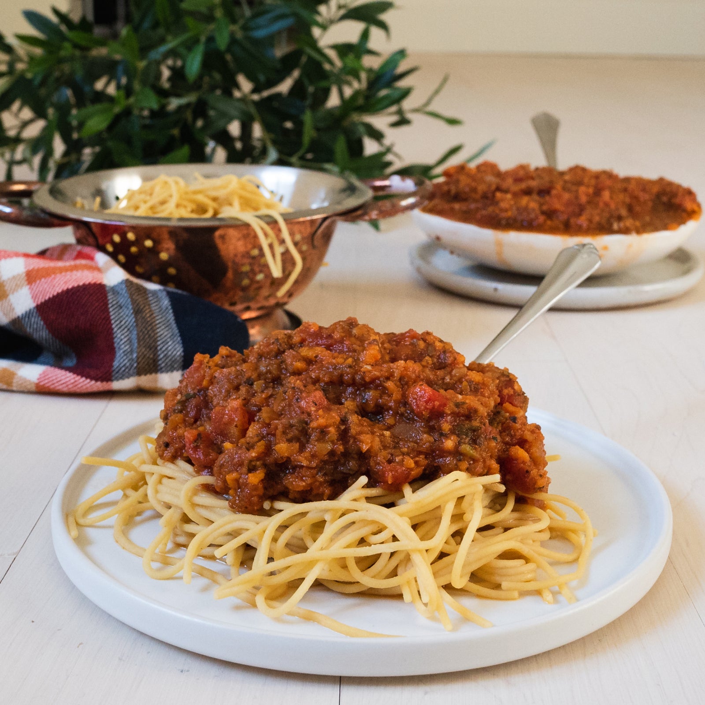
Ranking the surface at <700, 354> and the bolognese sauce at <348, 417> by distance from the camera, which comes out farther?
Looks like the surface at <700, 354>.
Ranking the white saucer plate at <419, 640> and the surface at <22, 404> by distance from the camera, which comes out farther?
Looks like the surface at <22, 404>.
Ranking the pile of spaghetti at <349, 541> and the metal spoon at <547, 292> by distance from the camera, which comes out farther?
Looks like the metal spoon.
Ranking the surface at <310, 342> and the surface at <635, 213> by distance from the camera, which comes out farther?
Looks like the surface at <635, 213>.
